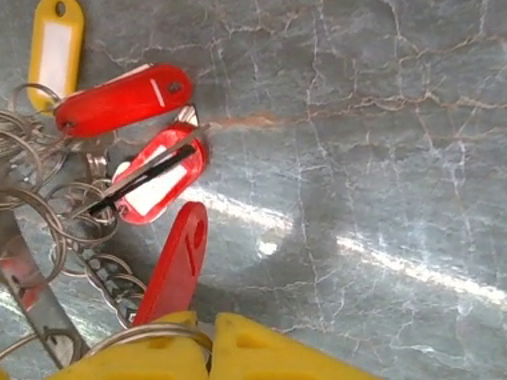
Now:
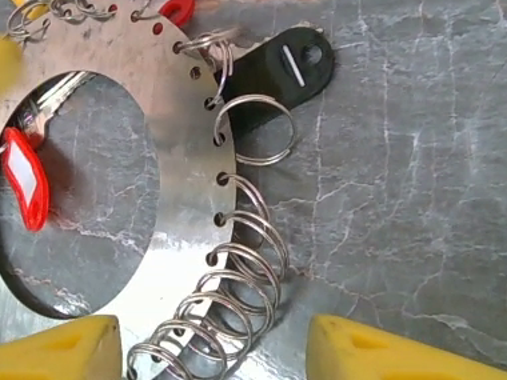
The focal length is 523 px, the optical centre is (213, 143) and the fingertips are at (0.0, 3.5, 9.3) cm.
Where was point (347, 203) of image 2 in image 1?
[338, 282]
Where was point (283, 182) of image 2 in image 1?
[286, 271]
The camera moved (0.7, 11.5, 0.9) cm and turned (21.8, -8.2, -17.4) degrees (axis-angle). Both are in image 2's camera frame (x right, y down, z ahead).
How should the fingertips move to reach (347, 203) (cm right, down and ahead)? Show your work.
Same point in image 1: (338, 282)
Lens distortion: small
Without the rotation = (338, 282) rotated by (-21.8, 8.2, 17.4) degrees = (362, 600)
Disparity in y = 600 - 203 = 397 px
Pixels from centre = 600 - 143 = 457 px
Depth = (focal length * move down - pixels from centre * move ahead) / disparity = (523 * 11.5 - 457 * 0.9) / 397 = (6014.5 - 411.3) / 397 = 5603.2 / 397 = 14.1 cm
Right of the camera = (x - centre x) * depth / focal length = (347 - 213) * 14.1 / 523 = 3.6 cm
Down from the camera = (y - centre y) * depth / focal length = (203 - 143) * 14.1 / 523 = 1.6 cm
Offset = (right, down, depth) - fingertips = (3.6, 1.6, 14.1) - (0.0, 3.5, 9.3) = (3.6, -1.9, 4.8) cm
Between the fingers? no
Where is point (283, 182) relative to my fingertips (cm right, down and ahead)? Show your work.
Same point in image 1: (286, 271)
Lens distortion: small
Without the rotation = (286, 271) rotated by (-21.8, 8.2, 17.4) degrees = (300, 556)
Disparity in y = 556 - 182 = 374 px
Pixels from centre = 556 - 143 = 413 px
Depth = (focal length * move down - pixels from centre * move ahead) / disparity = (523 * 11.5 - 413 * 0.9) / 374 = (6014.5 - 371.7) / 374 = 5642.8 / 374 = 15.1 cm
Right of the camera = (x - centre x) * depth / focal length = (283 - 213) * 15.1 / 523 = 2.0 cm
Down from the camera = (y - centre y) * depth / focal length = (182 - 143) * 15.1 / 523 = 1.1 cm
Offset = (right, down, depth) - fingertips = (2.0, 1.1, 15.1) - (0.0, 3.5, 9.3) = (2.0, -2.4, 5.8) cm
Between the fingers? no
